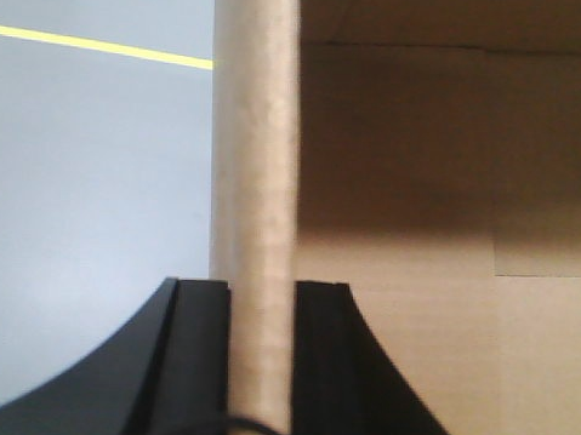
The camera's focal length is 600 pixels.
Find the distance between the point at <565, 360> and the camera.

33.2cm

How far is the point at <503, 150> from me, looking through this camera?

34.4cm

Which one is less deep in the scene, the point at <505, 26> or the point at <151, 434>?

The point at <151, 434>

